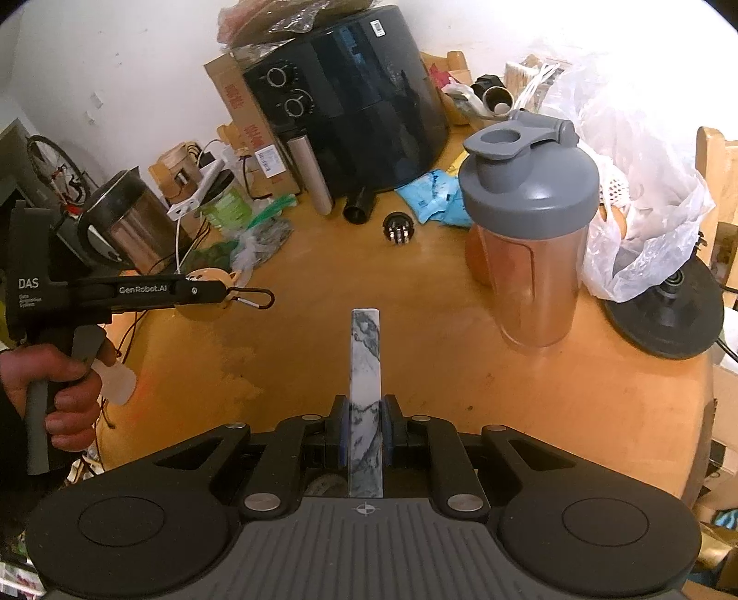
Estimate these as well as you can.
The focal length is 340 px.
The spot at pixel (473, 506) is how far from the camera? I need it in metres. 0.05 metres.
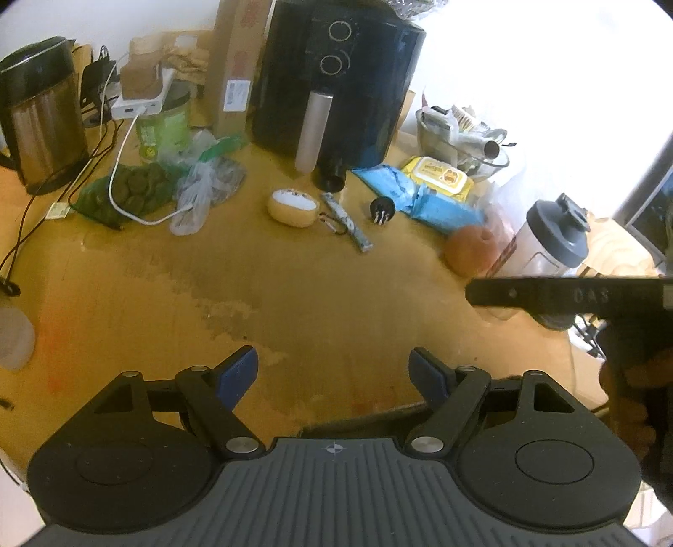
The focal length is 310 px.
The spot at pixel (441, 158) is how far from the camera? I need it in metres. 0.55 metres.
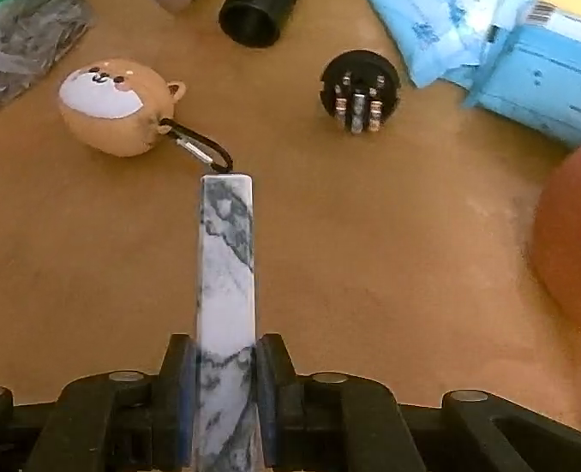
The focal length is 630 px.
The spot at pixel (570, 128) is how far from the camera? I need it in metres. 0.28 metres.
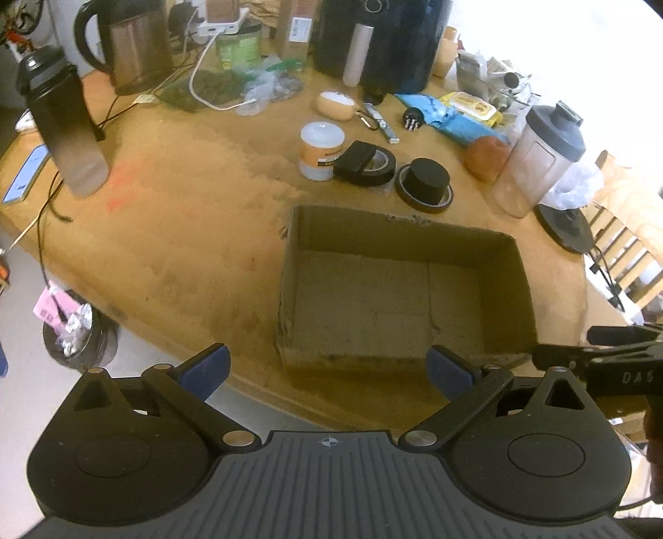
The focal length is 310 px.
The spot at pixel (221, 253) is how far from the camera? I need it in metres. 0.32 metres.
